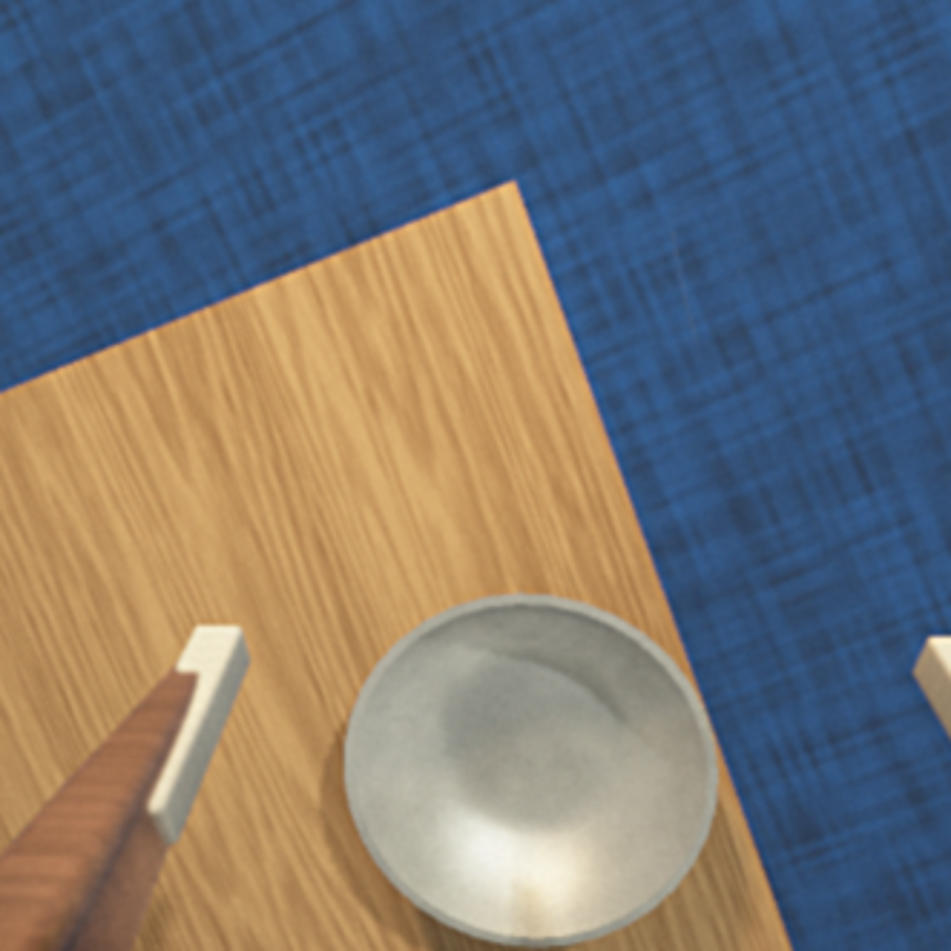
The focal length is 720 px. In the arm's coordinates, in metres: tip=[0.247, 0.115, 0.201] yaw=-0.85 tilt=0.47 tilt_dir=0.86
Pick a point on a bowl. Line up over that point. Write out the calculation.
Bowl: at (530, 771)
Spot straight below the gripper: (572, 500)
Error right in the image ≈ -0.012 m
Error up in the image ≈ -0.093 m
Image right, in the arm's axes = (cos(yaw), sin(yaw)) = (cos(-0.85), sin(-0.85)) = (0.660, -0.751)
Image up, in the arm's axes = (-sin(yaw), cos(yaw)) = (0.751, 0.660)
Move = error right × image right + error up × image up = -0.012 × (0.660, -0.751) + (-0.093) × (0.751, 0.660) = (-0.078, -0.052) m
Target = tip + move = (0.247, 0.115) + (-0.078, -0.052) = (0.169, 0.063) m
Distance to move = √((-0.078)² + (-0.052)²) = 0.094 m
Lined up already (within 0.02 m)? 0.094 ≥ 0.02, so no
